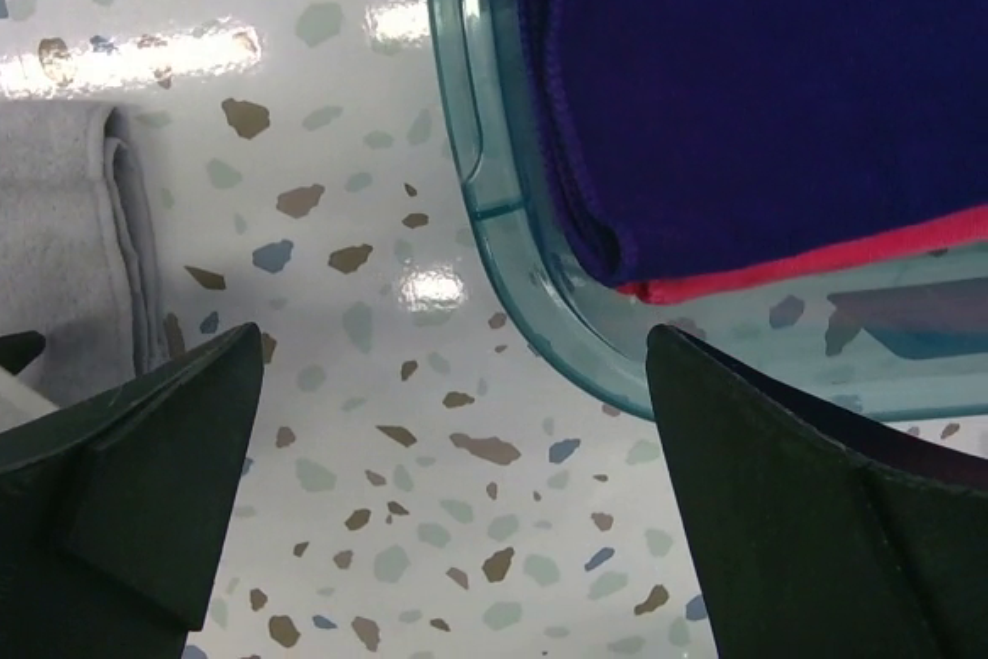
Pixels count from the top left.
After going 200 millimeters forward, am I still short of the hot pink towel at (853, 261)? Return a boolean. false
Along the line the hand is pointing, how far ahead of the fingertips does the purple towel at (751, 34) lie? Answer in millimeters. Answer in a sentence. Measured along the approach axis, the fingertips are short of the purple towel at (751, 34) by 120 millimeters.
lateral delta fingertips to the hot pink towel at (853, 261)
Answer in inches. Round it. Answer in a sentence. Laterally, the hot pink towel at (853, 261) lies away from the gripper tips by 6 inches to the right.
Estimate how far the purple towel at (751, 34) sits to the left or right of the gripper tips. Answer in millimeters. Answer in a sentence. In the left-right direction, the purple towel at (751, 34) is displaced from the claw by 99 millimeters to the right.
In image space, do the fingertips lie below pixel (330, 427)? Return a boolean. False.
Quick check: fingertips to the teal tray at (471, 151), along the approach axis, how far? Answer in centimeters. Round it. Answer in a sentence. The fingertips would draw even with the teal tray at (471, 151) after a forward move of 6 centimeters.
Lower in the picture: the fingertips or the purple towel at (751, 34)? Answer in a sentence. In the picture, the fingertips appear lower than the purple towel at (751, 34).
